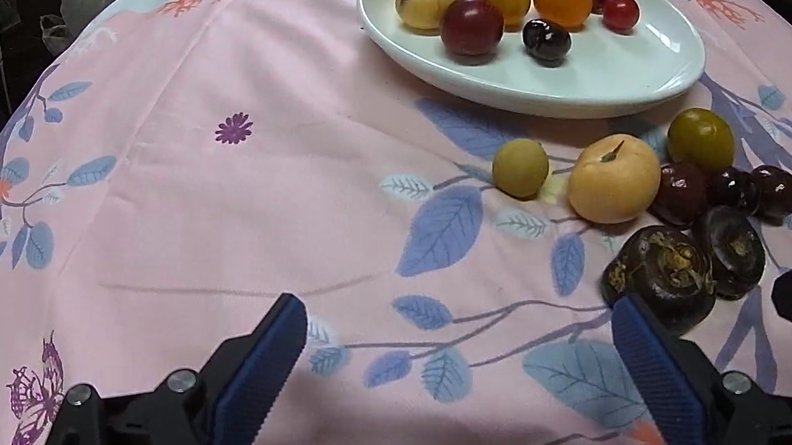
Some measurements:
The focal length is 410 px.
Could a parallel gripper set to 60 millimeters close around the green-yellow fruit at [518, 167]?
Yes.

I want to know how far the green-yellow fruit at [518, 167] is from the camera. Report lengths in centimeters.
17.9 centimeters.

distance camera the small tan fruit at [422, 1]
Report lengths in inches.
10.2 inches.

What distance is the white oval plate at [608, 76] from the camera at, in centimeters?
25.7 centimeters.

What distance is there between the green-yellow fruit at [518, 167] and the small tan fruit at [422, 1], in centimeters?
15.0 centimeters.

